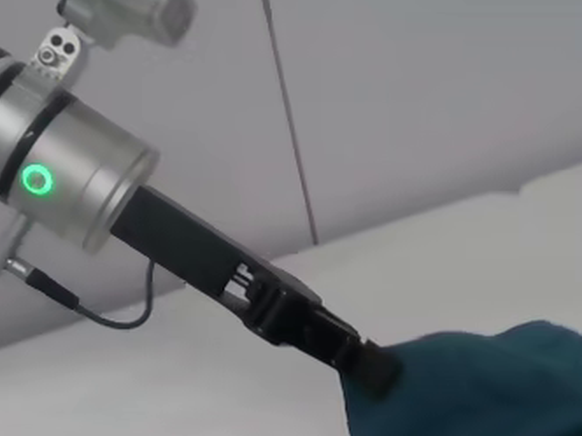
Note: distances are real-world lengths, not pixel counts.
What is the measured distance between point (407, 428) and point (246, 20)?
1.174 feet

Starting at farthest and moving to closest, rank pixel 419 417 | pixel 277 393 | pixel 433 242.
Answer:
1. pixel 433 242
2. pixel 277 393
3. pixel 419 417

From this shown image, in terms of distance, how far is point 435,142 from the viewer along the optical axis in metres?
0.841

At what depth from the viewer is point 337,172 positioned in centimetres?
81.7

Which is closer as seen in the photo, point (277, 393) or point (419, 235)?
point (277, 393)

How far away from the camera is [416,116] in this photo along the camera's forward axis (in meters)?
0.827

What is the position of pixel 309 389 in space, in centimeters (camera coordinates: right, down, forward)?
(1.1, 10.3, 63.0)

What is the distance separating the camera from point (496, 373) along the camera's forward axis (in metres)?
0.515

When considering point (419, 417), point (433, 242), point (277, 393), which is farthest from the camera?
point (433, 242)

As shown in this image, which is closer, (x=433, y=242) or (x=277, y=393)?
(x=277, y=393)

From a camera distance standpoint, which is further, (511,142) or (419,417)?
(511,142)

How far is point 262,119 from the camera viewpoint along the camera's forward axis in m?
0.775

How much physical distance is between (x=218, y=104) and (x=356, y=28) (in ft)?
0.387

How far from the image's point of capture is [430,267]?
2.461ft

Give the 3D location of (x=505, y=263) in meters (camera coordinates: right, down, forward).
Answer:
(0.150, 0.032, 0.730)

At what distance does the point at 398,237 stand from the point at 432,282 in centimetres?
9.0

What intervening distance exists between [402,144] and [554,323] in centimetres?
23.9

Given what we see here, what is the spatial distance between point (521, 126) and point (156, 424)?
0.406 meters

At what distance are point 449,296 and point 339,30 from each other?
0.217 meters

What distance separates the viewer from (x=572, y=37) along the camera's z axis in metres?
0.853

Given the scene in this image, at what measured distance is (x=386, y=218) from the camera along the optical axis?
0.844 metres

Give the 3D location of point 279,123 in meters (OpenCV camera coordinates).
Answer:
(-0.008, -0.069, 0.782)

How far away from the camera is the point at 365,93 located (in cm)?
80.5
